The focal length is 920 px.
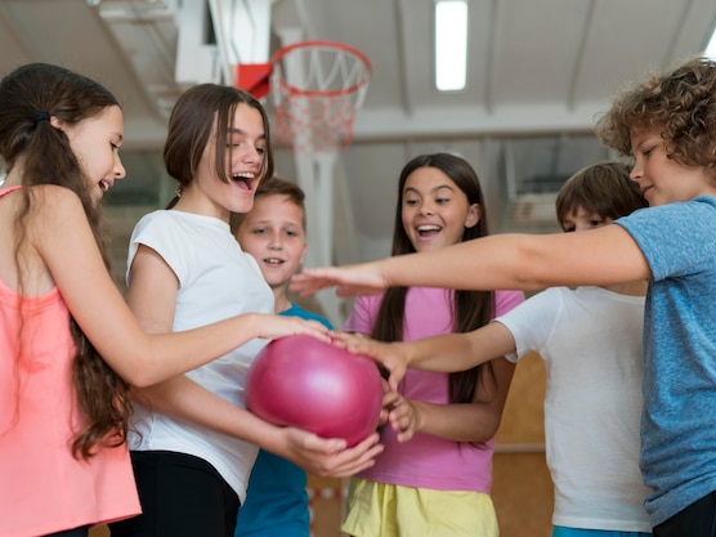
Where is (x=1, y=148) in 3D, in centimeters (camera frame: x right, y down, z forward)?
(-68, -23, 176)

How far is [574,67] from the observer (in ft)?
22.3

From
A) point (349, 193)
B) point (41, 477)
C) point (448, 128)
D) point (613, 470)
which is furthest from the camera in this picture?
point (349, 193)

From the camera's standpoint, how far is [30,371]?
1.51 meters

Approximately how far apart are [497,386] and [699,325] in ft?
2.86

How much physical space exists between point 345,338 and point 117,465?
50cm

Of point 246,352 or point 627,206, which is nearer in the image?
point 246,352

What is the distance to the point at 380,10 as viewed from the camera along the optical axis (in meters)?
6.27

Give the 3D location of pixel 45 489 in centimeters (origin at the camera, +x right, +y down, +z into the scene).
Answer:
(-50, 35, 147)

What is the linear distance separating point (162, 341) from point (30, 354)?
0.22 meters

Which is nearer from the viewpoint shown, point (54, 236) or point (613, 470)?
point (54, 236)

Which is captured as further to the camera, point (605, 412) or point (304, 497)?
point (304, 497)

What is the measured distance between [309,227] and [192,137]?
445cm

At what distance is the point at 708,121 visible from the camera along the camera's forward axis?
1.76m

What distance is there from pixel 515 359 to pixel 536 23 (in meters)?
4.52

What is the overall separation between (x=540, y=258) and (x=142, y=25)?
4.07m

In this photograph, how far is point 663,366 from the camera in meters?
1.68

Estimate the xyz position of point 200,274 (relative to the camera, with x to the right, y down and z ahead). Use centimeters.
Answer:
(-31, 1, 183)

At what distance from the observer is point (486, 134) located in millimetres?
7285

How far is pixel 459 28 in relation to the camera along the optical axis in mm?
6271

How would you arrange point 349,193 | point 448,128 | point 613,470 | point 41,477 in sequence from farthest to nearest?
point 349,193 > point 448,128 > point 613,470 > point 41,477

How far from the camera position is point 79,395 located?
1555 millimetres

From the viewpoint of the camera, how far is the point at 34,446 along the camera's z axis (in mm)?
1489
